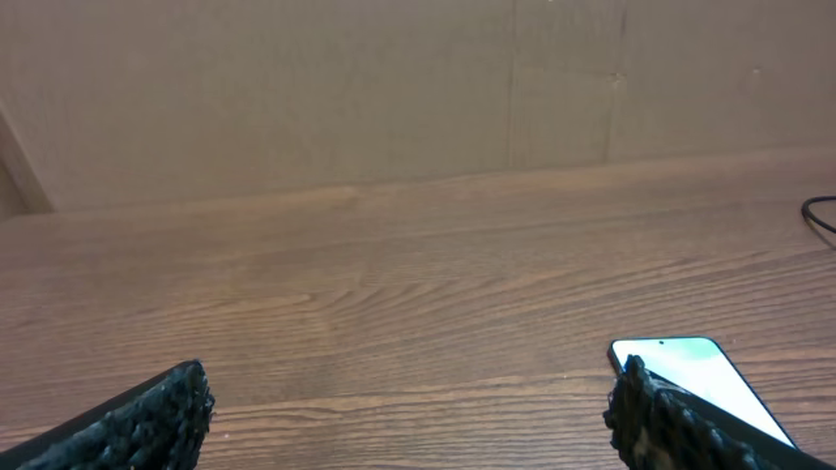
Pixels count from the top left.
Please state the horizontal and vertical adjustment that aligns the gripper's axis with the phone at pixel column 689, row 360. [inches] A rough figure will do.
The in-plane displacement from the gripper axis to the phone at pixel column 689, row 360 amounts to 7 in to the right and 5 in down.

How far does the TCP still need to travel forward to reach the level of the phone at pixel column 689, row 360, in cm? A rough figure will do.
About 15 cm along the axis.

